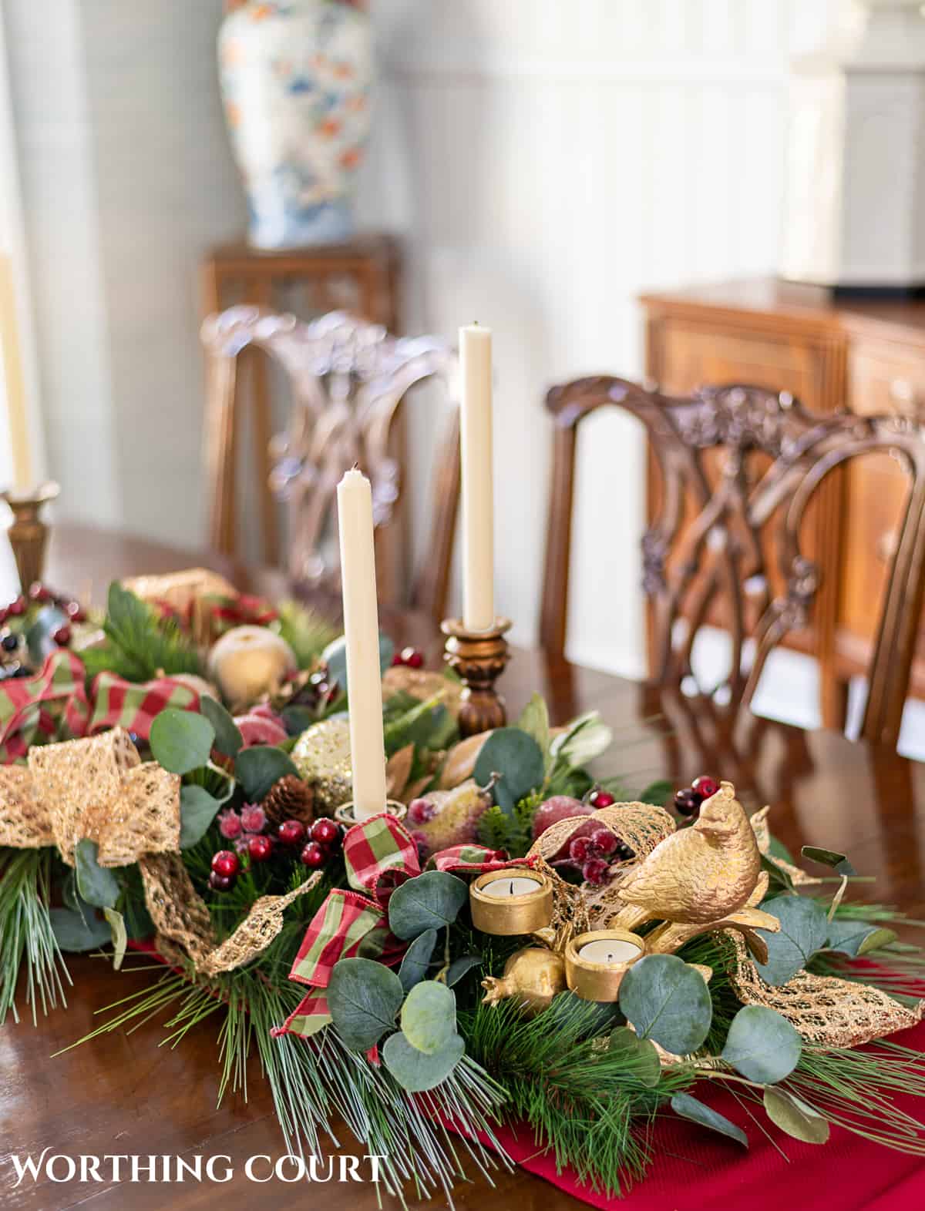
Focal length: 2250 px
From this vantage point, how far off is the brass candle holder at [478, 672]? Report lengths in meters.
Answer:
1.595
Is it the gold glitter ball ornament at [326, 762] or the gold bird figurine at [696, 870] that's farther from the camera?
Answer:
gold glitter ball ornament
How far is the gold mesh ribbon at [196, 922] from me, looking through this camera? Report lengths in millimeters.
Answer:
1492
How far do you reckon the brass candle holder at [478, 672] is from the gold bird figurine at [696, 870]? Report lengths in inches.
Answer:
12.9
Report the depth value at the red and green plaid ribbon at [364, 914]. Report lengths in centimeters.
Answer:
136.2
